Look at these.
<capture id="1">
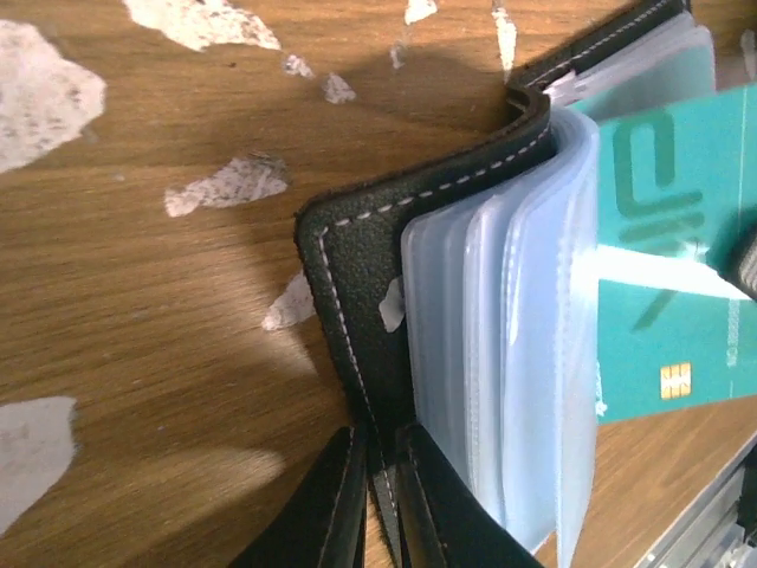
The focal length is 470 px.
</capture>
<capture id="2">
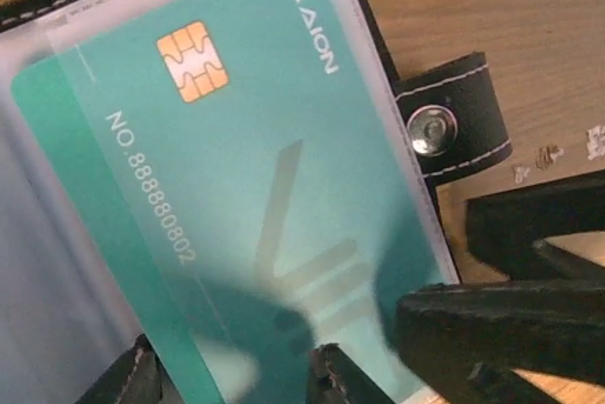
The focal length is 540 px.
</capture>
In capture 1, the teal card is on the right.
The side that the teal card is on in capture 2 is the left.
